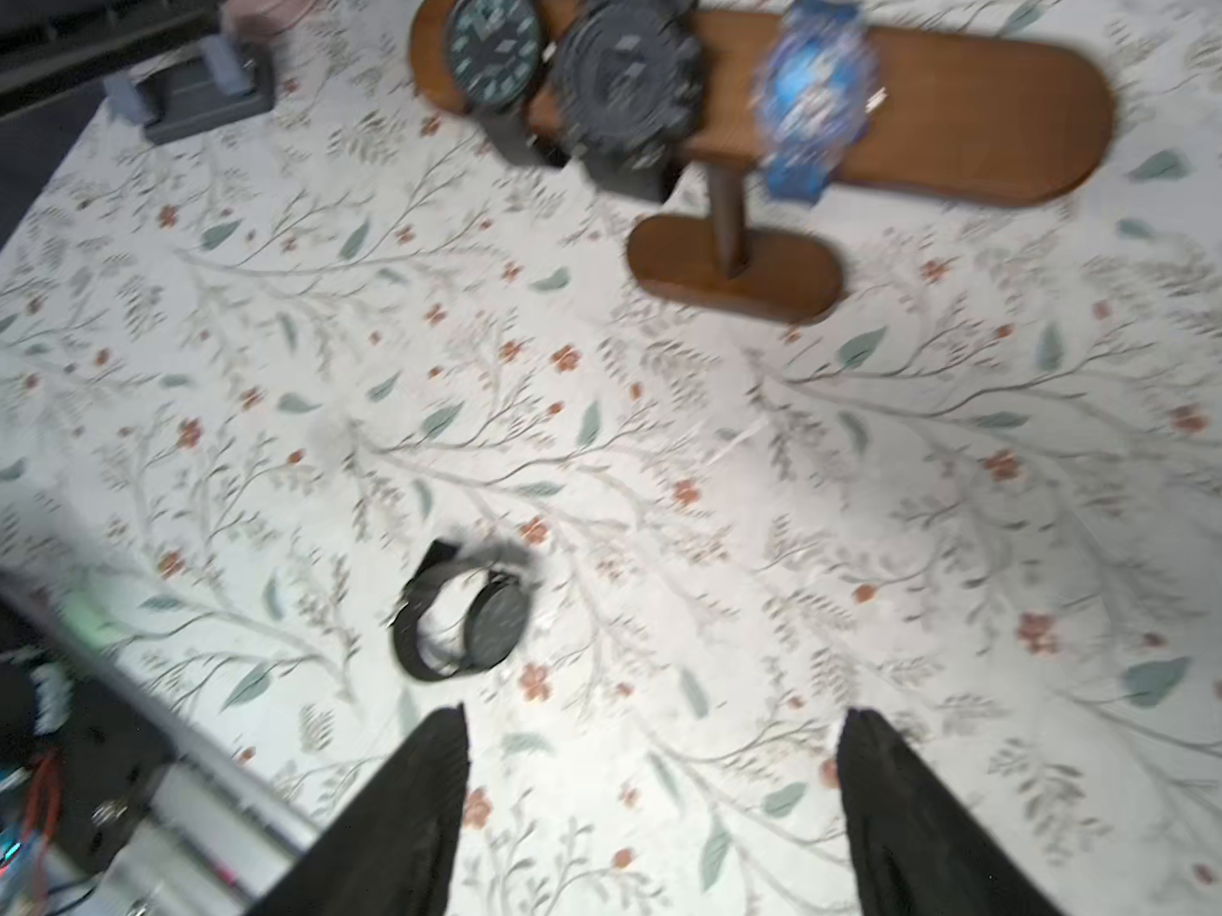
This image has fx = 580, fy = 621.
In this picture, the loose black watch at (466, 620) is positioned, with respect to the dark wooden stand at (979, 127), to the left.
To place the loose black watch at (466, 620) at the blue watch at (816, 91), the robot would have to move it horizontally to the right in the image.
Along the image's vertical axis, the loose black watch at (466, 620) is displaced from the dark wooden stand at (979, 127) in this direction: down.
In distance from the camera, the blue watch at (816, 91) compared with the loose black watch at (466, 620) is closer.
Sliding the loose black watch at (466, 620) over to the blue watch at (816, 91) would move it in the image in this vertical direction: up.
